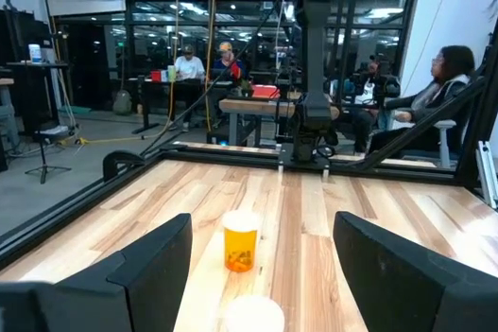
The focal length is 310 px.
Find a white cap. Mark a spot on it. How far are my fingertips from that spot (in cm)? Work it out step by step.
Where the fingertips would meet: pixel (267, 227), depth ≈ 11.0 cm
White cap: pixel (253, 317), depth ≈ 23.0 cm
Forward = object depth - fingertip depth = 23.0 - 11.0 = 12.0 cm
Right of the fingertips ≈ 0.1 cm
Down from the fingertips ≈ 8.9 cm
Distance = √(forward² + right² + down²) = √(12.0² + 0.1² + 8.9²) = 14.9 cm
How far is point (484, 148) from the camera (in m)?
0.65
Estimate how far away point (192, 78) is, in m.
3.79
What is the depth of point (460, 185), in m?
0.70
